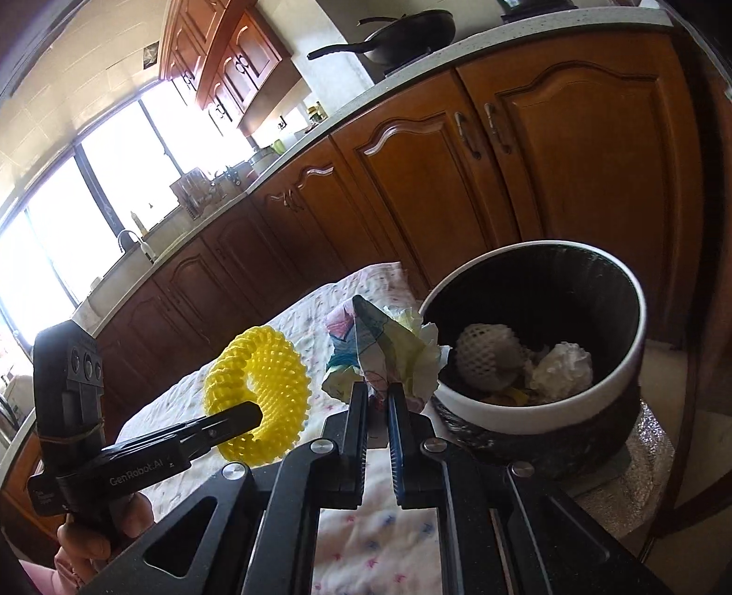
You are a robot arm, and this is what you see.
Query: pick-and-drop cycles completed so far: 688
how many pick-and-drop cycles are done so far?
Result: 688 pick-and-drop cycles are done so far.
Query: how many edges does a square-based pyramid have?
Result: A square-based pyramid has 8 edges.
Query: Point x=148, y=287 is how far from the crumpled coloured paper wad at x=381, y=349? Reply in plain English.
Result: Close to 1.63 metres.
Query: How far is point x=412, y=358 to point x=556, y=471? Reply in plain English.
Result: Close to 0.16 metres.
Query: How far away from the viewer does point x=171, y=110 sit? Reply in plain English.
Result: Roughly 1.53 metres from the viewpoint.
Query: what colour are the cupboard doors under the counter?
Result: reddish brown
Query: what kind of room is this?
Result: a kitchen
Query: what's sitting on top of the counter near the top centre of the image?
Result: It's a black frying pan.
